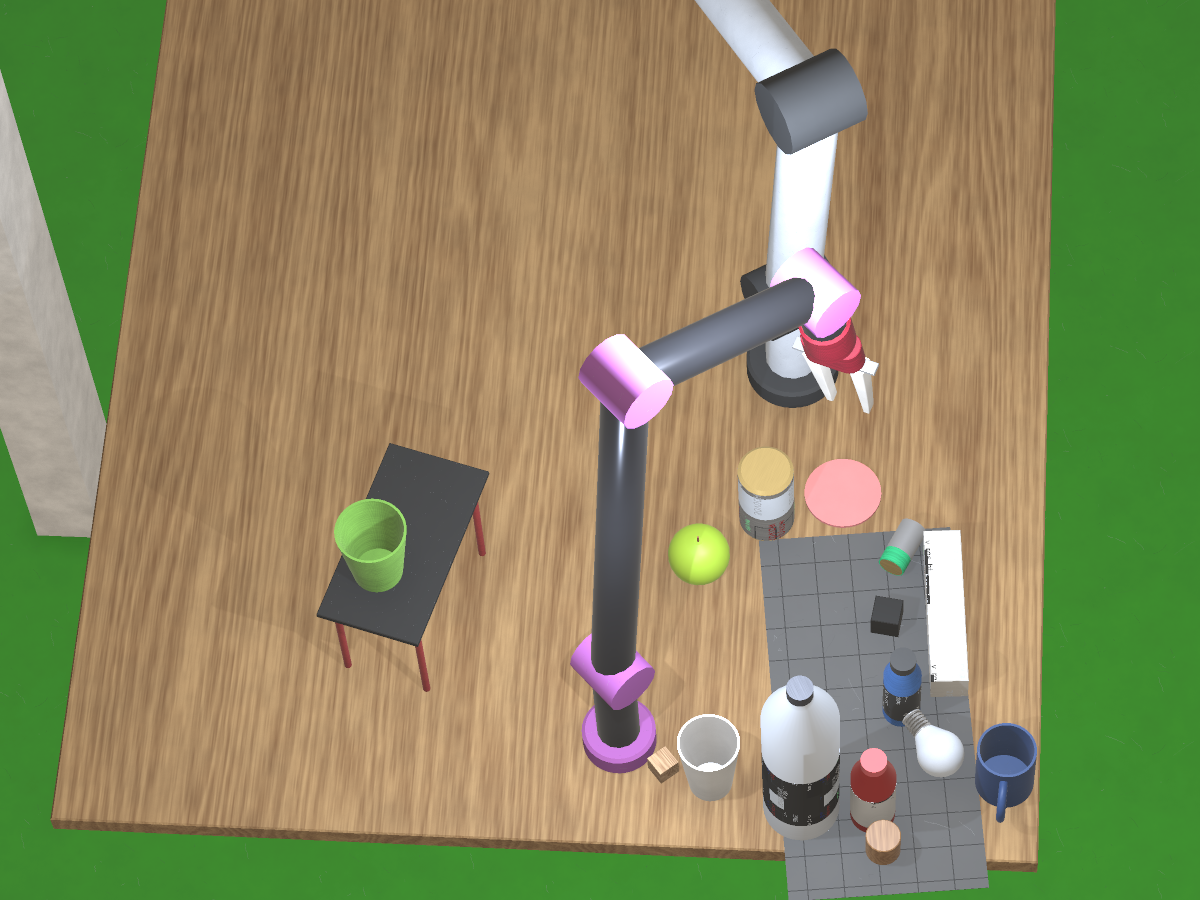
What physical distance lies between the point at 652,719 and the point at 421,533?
344 mm

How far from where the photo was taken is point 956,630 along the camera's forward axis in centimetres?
499.4

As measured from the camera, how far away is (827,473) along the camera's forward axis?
514.7 centimetres

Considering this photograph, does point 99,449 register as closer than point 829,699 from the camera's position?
No

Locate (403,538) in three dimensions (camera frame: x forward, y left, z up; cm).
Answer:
(483.3, 22.2, -10.0)

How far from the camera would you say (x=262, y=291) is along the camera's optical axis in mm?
5313

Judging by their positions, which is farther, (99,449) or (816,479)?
(99,449)

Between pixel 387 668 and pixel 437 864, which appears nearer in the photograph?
pixel 387 668

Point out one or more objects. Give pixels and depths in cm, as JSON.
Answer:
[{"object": "cube", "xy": [663, 764], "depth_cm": 494.7}, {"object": "bottle", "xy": [800, 760], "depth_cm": 473.0}]

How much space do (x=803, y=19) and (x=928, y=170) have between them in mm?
278

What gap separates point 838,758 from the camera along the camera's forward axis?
4.80 m

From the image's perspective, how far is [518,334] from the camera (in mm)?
5266

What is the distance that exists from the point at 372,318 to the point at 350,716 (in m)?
0.54

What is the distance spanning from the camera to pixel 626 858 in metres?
5.83

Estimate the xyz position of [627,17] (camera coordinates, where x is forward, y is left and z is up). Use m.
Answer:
(5.487, -0.035, 0.554)

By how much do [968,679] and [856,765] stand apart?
20.5 centimetres

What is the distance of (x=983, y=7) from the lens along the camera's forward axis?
17.943ft

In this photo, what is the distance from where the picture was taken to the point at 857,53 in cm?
544.4
